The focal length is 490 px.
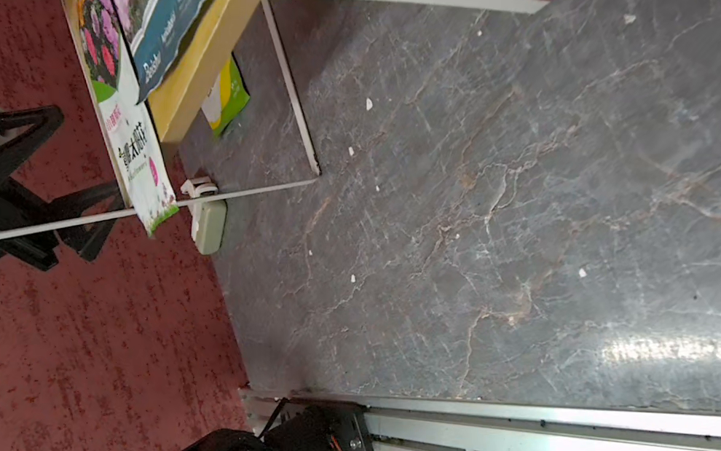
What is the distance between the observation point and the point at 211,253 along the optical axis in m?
0.822

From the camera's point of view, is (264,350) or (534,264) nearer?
(534,264)

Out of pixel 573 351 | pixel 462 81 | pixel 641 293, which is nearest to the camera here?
pixel 641 293

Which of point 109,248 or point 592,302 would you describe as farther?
point 109,248

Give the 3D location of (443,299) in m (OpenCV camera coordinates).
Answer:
(0.067, 0.054, 0.376)

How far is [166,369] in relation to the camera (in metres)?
0.832

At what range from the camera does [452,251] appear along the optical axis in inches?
14.07

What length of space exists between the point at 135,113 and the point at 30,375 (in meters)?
0.595

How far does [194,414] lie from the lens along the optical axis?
0.837m

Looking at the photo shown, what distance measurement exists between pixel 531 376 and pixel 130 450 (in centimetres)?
68.9

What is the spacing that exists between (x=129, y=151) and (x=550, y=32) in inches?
10.61

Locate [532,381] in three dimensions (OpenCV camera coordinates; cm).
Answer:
(11.8, 10.0, 31.4)

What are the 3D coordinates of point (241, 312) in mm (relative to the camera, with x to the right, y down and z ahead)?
(-170, 124, 773)

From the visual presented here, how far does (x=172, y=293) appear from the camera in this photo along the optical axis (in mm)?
860

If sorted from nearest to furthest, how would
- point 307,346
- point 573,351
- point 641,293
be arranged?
1. point 641,293
2. point 573,351
3. point 307,346

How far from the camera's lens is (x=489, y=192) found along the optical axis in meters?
0.316

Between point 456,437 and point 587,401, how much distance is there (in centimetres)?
14.7

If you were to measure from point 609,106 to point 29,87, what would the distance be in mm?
860

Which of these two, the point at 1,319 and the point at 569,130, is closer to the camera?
the point at 569,130

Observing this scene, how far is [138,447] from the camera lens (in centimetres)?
79.1

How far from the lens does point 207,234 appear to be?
0.753 m

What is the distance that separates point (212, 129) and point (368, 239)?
0.334 m

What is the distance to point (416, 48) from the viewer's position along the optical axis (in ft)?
1.144
